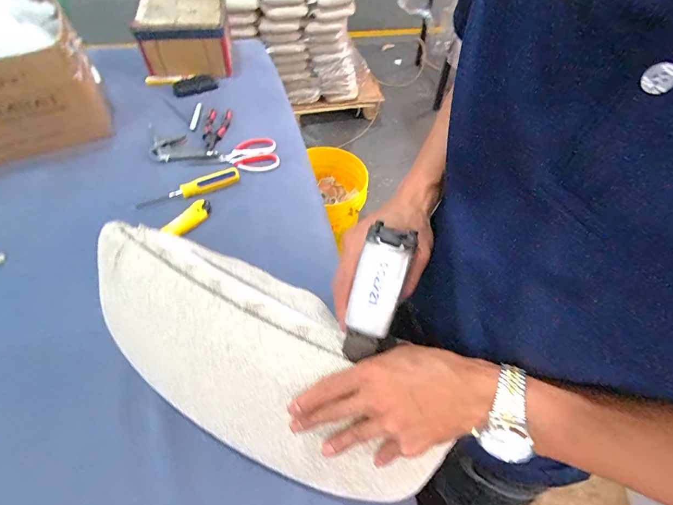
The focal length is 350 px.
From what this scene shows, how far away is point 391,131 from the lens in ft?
6.878

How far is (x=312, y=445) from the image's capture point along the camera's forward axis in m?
0.360

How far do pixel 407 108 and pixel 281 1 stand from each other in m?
0.982

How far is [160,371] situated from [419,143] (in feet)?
6.483

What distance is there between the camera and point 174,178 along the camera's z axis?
75.4 centimetres

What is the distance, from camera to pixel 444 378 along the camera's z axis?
27.9 cm

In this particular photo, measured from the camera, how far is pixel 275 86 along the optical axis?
1.142 metres

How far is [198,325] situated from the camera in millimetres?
354

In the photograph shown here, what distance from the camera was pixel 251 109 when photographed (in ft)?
3.372

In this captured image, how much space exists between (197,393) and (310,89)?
6.170 ft

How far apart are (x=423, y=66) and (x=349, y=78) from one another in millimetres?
731

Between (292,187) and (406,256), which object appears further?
(292,187)

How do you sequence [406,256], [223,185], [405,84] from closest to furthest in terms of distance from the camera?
[406,256]
[223,185]
[405,84]

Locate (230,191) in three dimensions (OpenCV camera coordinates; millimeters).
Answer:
(-212, -123, 700)

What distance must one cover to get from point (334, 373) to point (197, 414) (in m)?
0.216

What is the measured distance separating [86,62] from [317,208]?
531 mm

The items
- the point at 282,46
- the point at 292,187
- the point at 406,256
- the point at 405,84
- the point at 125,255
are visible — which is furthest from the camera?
the point at 405,84

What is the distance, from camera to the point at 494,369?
27.1 centimetres

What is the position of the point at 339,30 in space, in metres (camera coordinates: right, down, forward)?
(0.016, -1.100, 1.713)

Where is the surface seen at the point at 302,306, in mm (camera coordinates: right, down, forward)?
(-37, 59, 382)

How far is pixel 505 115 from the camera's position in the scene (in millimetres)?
283

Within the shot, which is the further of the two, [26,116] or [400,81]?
[400,81]

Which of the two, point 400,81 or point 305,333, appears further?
point 400,81
